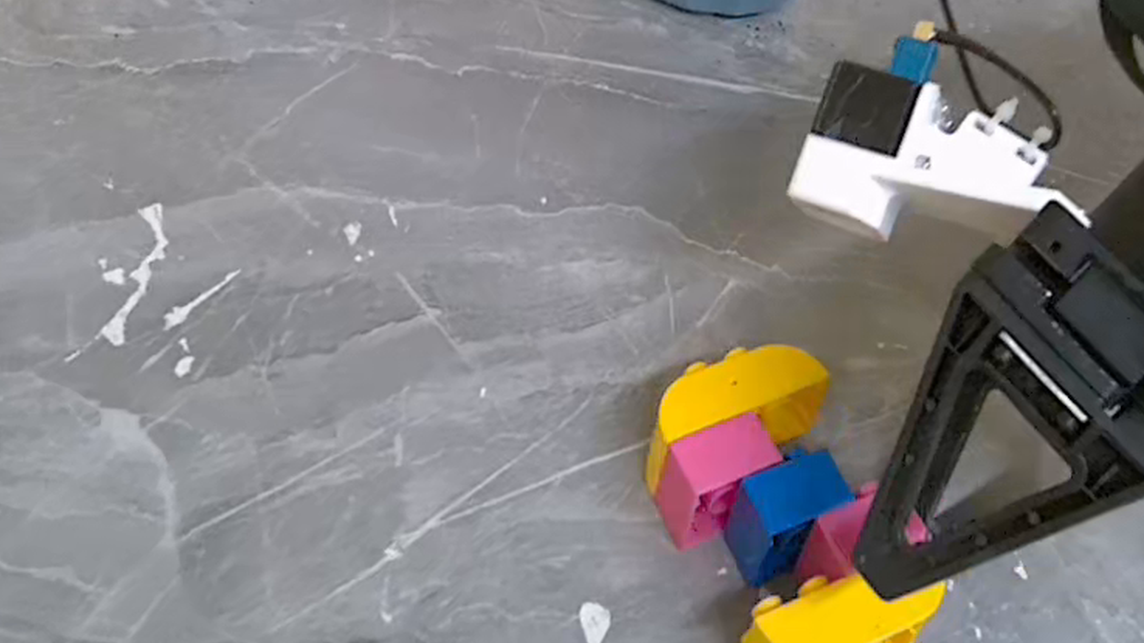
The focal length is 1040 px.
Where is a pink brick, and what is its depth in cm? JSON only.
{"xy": [706, 467], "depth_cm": 31.7}
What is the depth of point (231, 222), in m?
0.384
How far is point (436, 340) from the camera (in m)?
0.368
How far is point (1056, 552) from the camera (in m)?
0.361
